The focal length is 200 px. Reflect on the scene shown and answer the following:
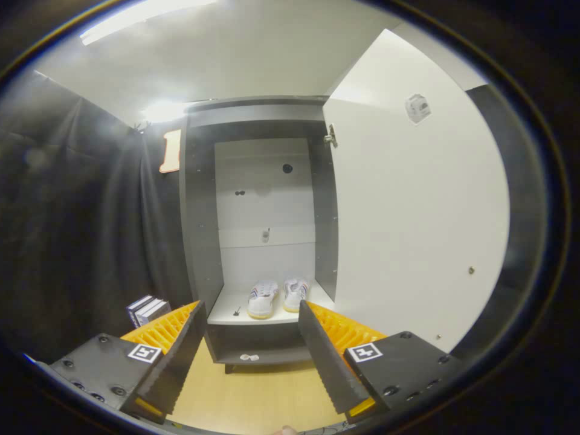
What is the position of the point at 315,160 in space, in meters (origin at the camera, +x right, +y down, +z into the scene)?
(0.090, -0.221, 0.645)

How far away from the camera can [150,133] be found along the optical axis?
0.906 m

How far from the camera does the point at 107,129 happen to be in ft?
1.881

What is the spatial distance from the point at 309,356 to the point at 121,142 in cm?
139.7

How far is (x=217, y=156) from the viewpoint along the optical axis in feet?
2.205

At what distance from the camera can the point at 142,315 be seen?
44.2 centimetres

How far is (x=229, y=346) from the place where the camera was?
0.486m

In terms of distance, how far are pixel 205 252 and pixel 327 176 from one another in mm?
416

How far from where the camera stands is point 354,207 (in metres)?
0.371

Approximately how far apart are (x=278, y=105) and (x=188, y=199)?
1.082 feet

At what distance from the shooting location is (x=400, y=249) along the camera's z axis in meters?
0.244

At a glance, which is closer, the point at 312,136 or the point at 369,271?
the point at 369,271

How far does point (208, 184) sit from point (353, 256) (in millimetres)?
466

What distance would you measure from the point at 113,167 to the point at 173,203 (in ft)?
1.376

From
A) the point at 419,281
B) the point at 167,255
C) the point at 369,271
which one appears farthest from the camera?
the point at 167,255

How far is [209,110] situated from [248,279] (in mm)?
638

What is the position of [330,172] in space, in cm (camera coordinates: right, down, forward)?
(11.2, -14.0, 52.3)

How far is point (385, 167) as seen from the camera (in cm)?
26.3

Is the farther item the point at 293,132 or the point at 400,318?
the point at 293,132

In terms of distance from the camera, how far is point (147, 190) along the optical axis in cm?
88.1

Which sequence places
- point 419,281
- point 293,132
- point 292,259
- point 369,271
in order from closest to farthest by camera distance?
point 419,281, point 369,271, point 293,132, point 292,259

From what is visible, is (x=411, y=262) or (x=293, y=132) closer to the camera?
(x=411, y=262)

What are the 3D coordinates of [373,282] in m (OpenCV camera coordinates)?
(0.149, 0.125, 0.305)
